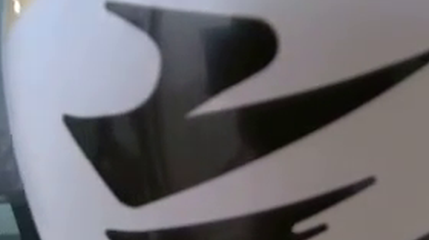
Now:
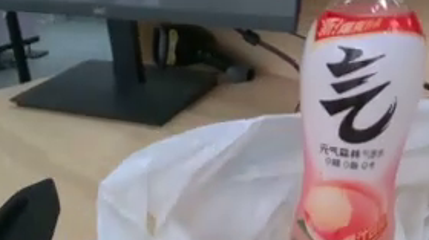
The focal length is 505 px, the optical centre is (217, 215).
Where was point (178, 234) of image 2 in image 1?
out of view
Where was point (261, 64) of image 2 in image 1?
hidden
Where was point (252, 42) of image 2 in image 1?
hidden
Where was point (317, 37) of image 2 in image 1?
out of view
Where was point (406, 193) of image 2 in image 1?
out of view
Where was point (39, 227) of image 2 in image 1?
on the gripper
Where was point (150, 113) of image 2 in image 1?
out of view
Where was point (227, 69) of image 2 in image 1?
hidden
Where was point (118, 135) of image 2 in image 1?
out of view
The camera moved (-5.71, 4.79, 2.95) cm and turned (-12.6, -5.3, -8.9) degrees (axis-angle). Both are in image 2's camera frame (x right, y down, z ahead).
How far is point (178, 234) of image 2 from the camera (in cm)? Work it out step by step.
Match in image 1: out of view, so can't triangulate
Depth by eye ≈ 31.8 cm
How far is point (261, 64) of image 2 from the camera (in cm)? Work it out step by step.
Match in image 1: hidden, so can't triangulate
Depth by eye ≈ 71.5 cm
